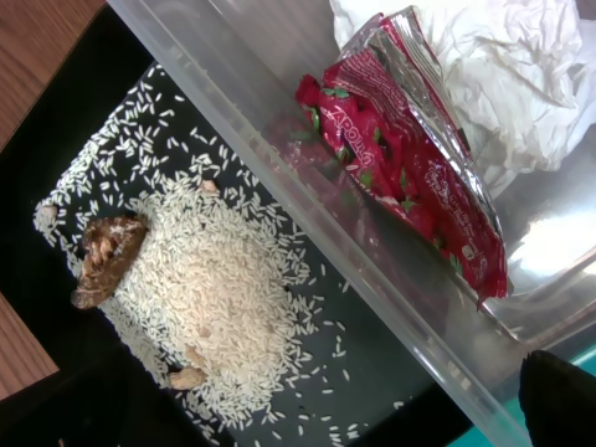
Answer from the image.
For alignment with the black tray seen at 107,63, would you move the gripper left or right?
Left
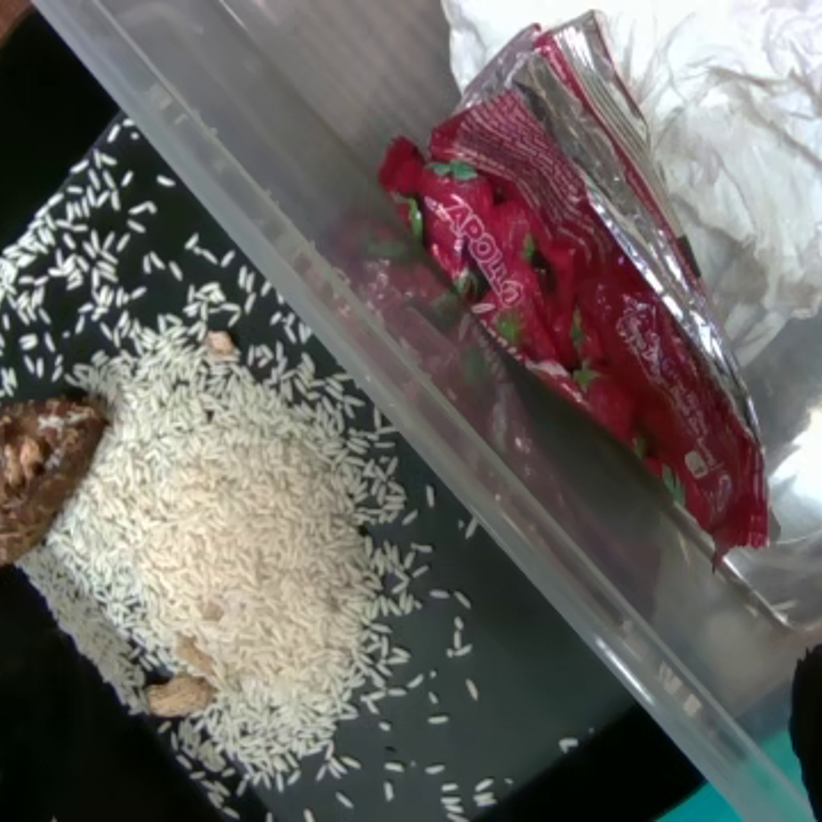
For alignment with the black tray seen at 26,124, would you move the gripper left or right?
Left
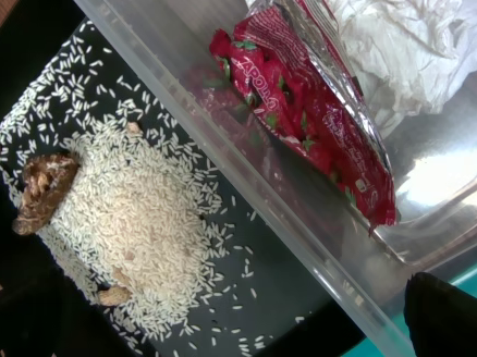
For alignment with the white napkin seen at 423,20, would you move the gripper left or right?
Right
